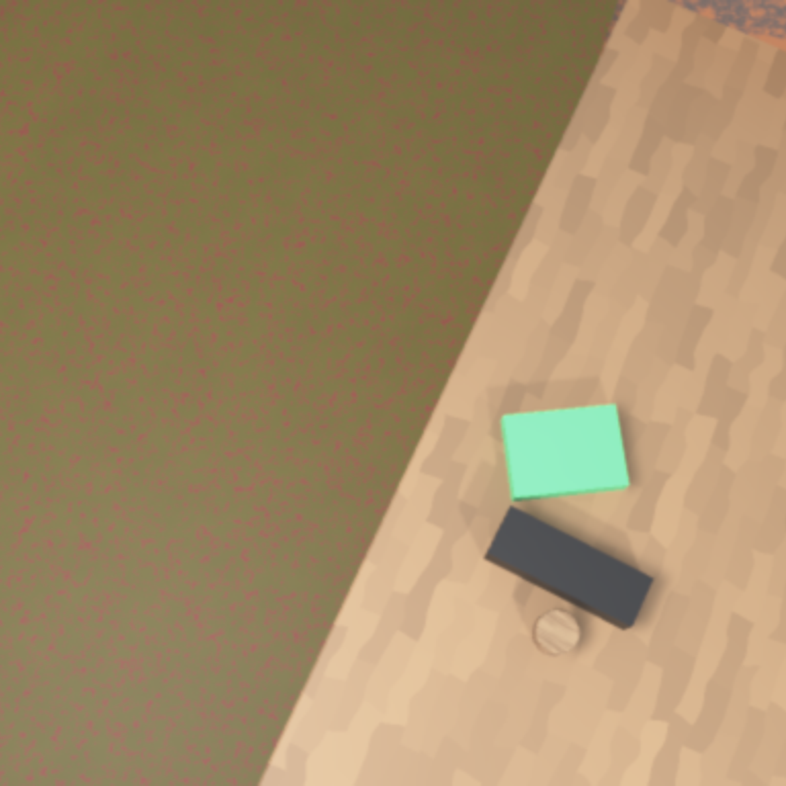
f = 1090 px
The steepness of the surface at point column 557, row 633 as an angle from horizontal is 0°.
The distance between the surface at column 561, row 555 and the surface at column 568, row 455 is 8.6 centimetres.
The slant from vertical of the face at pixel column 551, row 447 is 90°.
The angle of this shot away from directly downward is 16°.
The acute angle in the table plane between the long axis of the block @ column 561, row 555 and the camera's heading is 65°.
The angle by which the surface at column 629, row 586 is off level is 0°.
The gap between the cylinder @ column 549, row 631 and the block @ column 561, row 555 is 1.1 centimetres.
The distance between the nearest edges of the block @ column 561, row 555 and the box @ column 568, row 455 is 1.0 centimetres.
